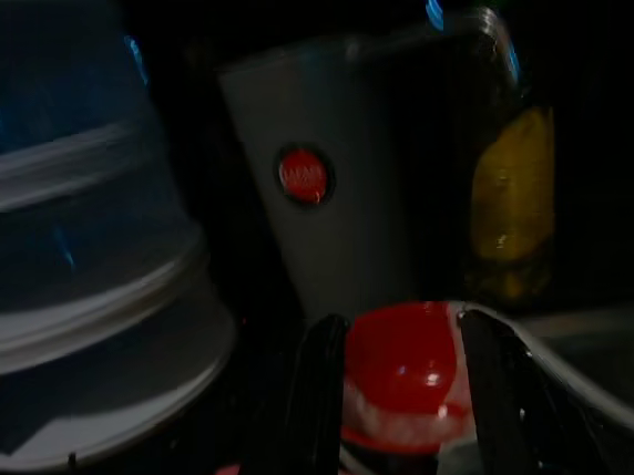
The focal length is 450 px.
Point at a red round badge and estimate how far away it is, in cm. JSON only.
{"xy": [304, 176], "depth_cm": 33.0}
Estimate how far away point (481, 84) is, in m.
0.365
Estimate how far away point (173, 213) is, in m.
0.439
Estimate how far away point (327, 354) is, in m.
0.085
